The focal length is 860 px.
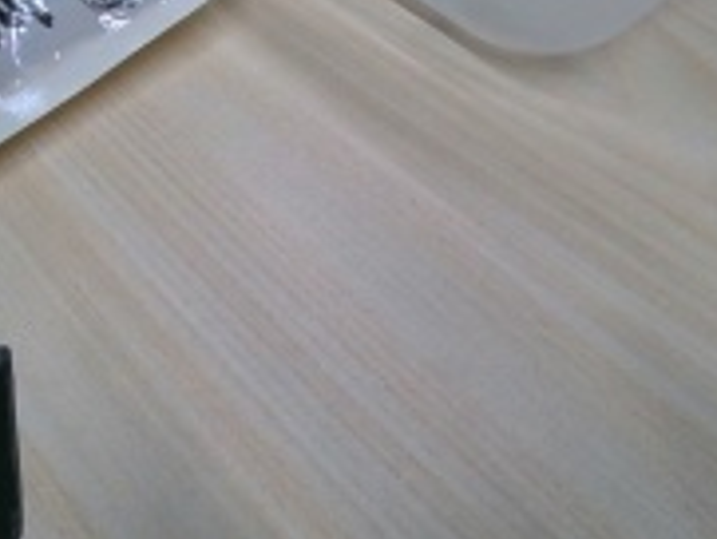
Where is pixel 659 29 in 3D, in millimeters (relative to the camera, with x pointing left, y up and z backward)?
(-64, 51, -191)

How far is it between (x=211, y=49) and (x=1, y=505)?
12.7 cm

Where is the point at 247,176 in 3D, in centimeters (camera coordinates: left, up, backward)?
(2.2, 1.8, -16.7)

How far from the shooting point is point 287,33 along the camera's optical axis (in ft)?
0.62

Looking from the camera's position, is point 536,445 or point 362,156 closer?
point 536,445

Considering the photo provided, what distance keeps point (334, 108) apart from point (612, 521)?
0.10 m

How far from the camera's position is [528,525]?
0.13 metres

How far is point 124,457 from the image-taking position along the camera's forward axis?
13.3cm

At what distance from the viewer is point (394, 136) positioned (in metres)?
0.17

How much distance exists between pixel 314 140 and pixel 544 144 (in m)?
0.04

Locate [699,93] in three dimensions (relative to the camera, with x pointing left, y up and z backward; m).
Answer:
(-0.068, 0.035, -0.180)

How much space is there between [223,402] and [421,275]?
42 millimetres

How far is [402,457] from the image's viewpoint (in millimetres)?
134

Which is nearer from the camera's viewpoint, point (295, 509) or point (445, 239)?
point (295, 509)

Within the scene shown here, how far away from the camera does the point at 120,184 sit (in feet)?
0.54

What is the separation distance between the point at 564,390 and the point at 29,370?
8.9cm

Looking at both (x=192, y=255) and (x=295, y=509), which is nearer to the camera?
(x=295, y=509)

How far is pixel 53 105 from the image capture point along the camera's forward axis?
6.72 inches

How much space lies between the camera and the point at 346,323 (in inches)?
5.84

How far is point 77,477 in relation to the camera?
131mm

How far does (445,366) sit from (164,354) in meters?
0.05
